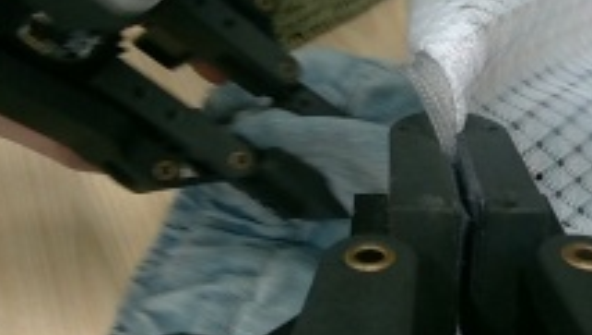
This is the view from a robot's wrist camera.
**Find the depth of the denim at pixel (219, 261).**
around 25.5 cm

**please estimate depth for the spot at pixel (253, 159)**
around 17.8 cm

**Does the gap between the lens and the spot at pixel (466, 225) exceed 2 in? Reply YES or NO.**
YES

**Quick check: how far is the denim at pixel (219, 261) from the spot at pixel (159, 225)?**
around 5.0 cm

